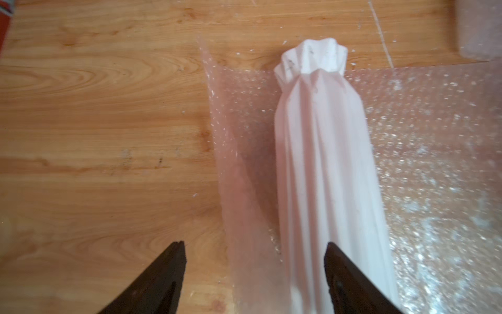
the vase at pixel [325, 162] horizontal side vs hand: right
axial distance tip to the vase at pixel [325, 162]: 42 millimeters
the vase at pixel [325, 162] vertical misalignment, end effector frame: up 27 millimeters
